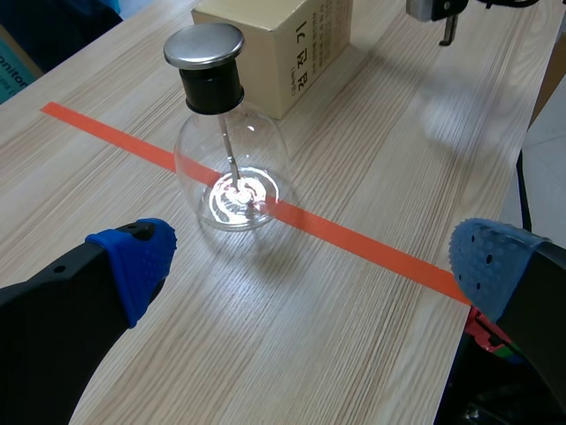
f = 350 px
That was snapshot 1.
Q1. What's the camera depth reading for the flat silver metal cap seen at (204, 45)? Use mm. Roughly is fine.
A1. about 208 mm

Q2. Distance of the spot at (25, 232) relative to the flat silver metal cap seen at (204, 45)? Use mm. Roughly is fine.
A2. about 265 mm

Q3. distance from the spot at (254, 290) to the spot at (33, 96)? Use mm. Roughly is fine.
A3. about 416 mm

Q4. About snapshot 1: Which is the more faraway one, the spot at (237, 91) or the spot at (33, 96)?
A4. the spot at (33, 96)

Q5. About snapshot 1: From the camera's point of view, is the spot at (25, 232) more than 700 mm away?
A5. no

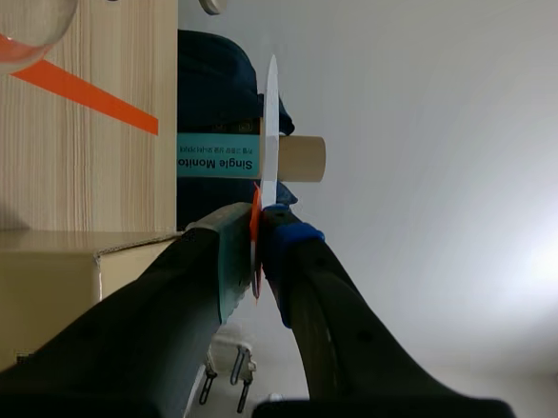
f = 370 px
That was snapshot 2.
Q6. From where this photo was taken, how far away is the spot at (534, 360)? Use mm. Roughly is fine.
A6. about 2089 mm

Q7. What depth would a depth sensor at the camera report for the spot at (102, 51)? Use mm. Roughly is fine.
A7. about 329 mm

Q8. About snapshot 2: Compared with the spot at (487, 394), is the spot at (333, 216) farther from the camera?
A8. no

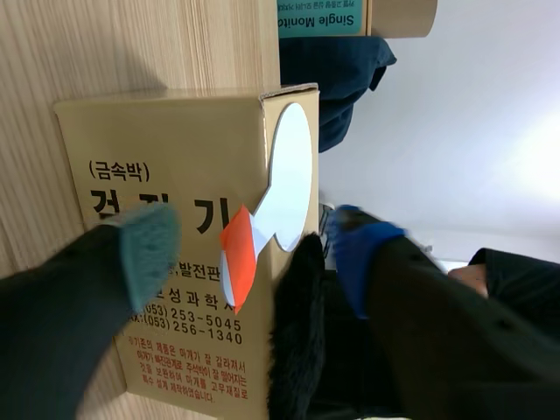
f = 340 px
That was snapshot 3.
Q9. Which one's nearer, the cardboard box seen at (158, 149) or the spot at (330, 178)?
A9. the cardboard box seen at (158, 149)

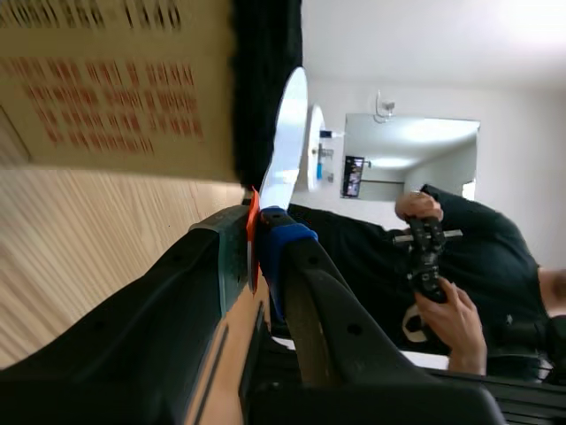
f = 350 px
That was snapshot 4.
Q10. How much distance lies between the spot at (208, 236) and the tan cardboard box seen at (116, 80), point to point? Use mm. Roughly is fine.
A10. about 65 mm

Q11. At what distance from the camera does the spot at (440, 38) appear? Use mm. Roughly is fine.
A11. about 1754 mm

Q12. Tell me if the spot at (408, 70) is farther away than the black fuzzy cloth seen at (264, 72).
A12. yes

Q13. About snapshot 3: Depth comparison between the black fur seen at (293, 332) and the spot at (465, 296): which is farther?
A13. the black fur seen at (293, 332)

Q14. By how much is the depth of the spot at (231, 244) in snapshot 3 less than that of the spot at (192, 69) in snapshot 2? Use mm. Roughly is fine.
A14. 446 mm

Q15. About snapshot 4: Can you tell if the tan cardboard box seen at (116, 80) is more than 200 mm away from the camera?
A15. no

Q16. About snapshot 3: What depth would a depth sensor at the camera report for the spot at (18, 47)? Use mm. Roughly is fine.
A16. about 145 mm

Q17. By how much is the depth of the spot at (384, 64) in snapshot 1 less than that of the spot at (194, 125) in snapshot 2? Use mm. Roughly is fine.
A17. 135 mm

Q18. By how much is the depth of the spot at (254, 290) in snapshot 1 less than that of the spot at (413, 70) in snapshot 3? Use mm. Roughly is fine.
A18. 902 mm

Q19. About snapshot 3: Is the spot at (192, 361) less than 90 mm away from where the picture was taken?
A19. no

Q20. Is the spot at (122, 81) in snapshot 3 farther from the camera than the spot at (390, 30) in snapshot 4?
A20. no

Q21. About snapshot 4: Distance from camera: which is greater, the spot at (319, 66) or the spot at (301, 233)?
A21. the spot at (319, 66)

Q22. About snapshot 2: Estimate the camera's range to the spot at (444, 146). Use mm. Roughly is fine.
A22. about 1107 mm

